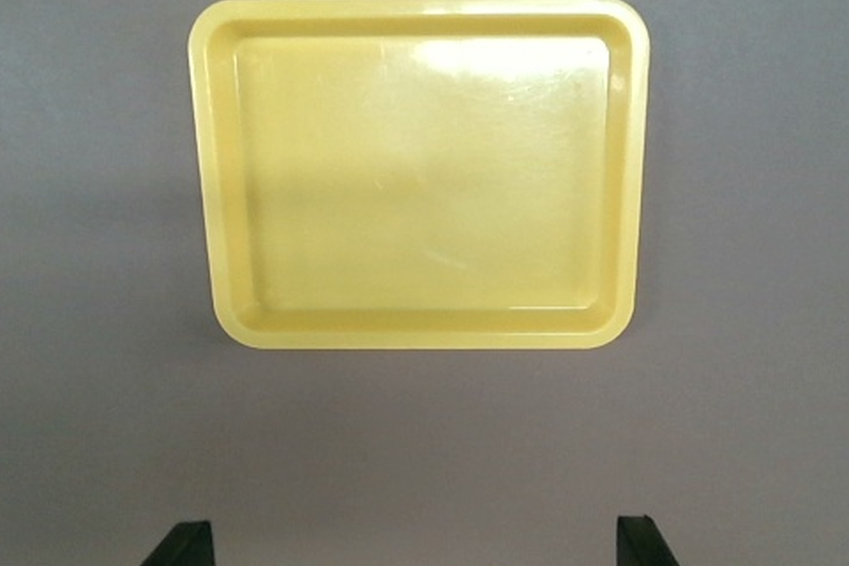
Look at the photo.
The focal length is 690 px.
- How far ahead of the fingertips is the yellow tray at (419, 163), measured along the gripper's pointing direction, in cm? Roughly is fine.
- 39 cm
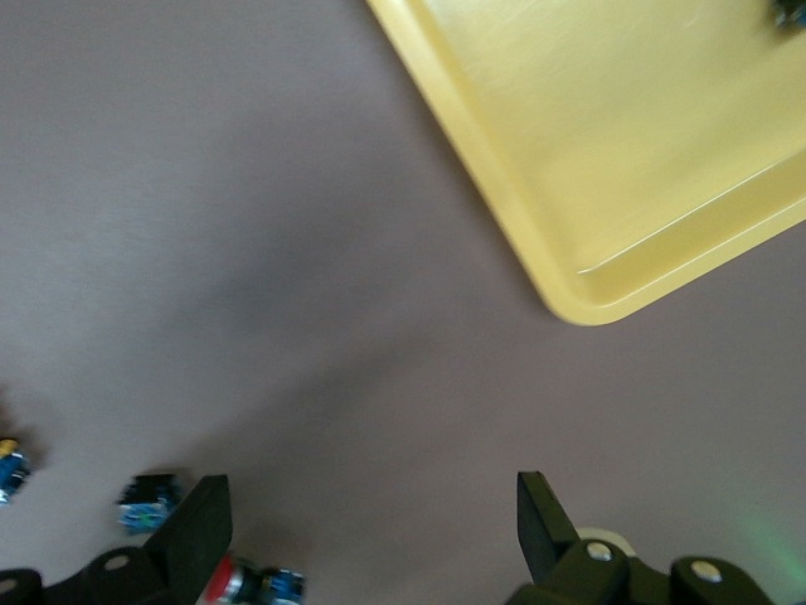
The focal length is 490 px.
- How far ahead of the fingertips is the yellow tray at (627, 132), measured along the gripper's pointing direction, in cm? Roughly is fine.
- 13 cm
